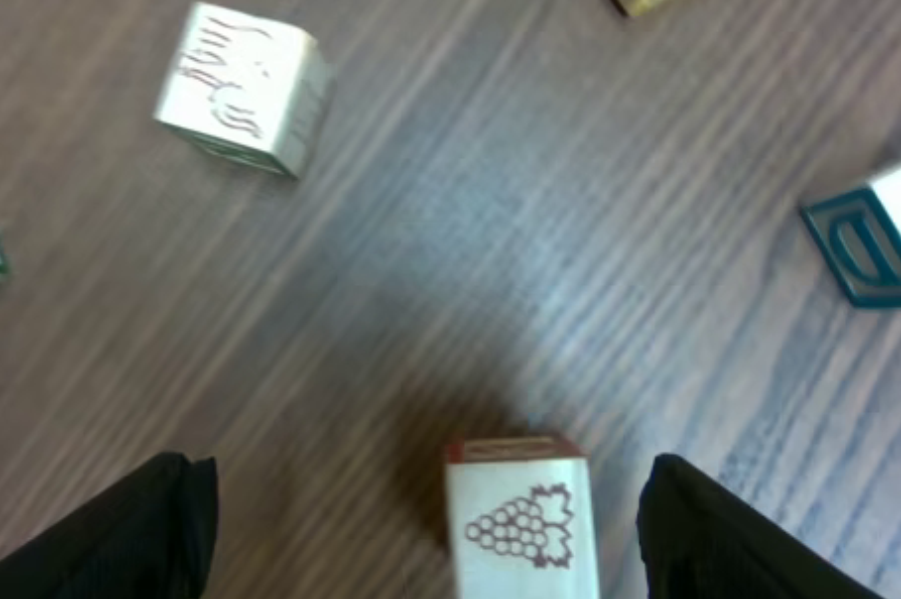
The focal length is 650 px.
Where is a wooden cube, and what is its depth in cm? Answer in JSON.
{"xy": [516, 480], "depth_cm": 13.5}
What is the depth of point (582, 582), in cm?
13.3
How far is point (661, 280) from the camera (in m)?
0.165
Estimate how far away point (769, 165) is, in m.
0.165
